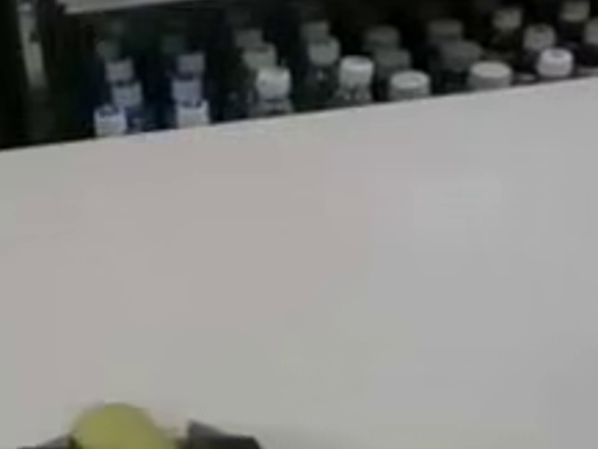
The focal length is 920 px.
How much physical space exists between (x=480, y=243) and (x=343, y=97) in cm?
63.1

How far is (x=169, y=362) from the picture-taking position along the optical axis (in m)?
0.256

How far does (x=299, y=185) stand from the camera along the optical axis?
0.338 meters

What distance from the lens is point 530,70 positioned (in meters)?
0.989

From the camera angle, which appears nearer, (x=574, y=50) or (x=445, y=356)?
(x=445, y=356)

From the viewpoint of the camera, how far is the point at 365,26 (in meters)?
1.070

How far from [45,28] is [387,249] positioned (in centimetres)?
55.3

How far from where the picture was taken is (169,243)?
306 mm

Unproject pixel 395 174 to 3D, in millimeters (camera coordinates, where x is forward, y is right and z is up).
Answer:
(343, 33, 17)

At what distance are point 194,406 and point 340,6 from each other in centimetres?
88.7

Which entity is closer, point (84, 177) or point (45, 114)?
point (84, 177)

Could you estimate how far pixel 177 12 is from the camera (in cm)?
105.9

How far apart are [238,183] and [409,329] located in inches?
3.90

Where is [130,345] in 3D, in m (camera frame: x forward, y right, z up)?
(0.261, -0.049, -0.035)

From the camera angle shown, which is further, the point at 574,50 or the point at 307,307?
the point at 574,50

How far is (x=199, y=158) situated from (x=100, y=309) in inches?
3.83

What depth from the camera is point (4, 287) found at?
284 mm

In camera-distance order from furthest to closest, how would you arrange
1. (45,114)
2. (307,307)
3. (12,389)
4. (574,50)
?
(574,50) > (45,114) > (307,307) > (12,389)

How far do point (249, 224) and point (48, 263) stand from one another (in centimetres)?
7.0

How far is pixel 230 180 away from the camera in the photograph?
1.116 feet

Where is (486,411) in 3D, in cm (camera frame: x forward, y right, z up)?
(24.2, 4.6, -4.7)

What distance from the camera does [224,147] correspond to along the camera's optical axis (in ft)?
1.190

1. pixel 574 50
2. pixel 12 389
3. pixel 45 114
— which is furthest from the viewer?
pixel 574 50
